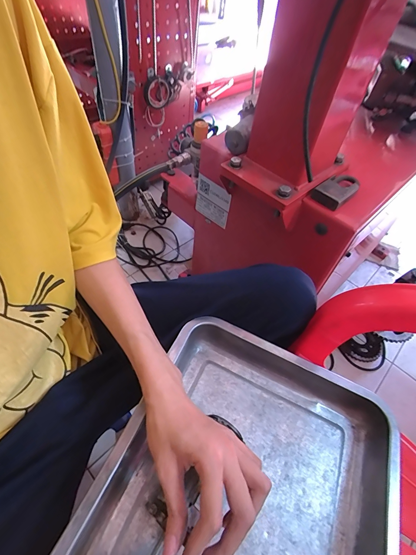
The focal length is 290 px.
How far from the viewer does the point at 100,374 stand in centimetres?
38.9

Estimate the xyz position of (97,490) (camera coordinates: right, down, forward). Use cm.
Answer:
(-10.4, 19.8, 26.6)

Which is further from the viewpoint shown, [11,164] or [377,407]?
[377,407]

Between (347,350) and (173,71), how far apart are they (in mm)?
1169

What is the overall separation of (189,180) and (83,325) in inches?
19.65

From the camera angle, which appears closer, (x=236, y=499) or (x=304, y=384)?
(x=236, y=499)

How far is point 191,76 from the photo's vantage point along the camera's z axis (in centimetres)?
107.4

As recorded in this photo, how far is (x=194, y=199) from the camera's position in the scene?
738 mm

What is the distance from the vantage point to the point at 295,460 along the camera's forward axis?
34.8 centimetres

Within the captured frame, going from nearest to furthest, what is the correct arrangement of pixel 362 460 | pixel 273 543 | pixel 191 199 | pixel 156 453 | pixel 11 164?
pixel 11 164
pixel 156 453
pixel 273 543
pixel 362 460
pixel 191 199

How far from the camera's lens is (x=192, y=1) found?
36.89 inches

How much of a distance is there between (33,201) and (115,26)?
74.3 cm

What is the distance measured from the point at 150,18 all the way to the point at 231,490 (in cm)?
117.2

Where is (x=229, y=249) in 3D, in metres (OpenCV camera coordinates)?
(0.052, -0.070, 0.706)

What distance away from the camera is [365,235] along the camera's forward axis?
119.6cm

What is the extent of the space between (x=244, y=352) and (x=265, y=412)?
0.08 m

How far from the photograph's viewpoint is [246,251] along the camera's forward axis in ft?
2.11

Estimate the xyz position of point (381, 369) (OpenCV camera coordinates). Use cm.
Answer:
(55.0, 29.2, 90.4)

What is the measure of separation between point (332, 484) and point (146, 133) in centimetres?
122.3

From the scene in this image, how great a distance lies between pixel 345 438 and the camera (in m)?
0.37

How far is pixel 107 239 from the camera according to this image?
1.176 feet

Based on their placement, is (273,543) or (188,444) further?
(273,543)

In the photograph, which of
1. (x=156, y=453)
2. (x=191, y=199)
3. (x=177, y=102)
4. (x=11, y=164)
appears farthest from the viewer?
(x=177, y=102)
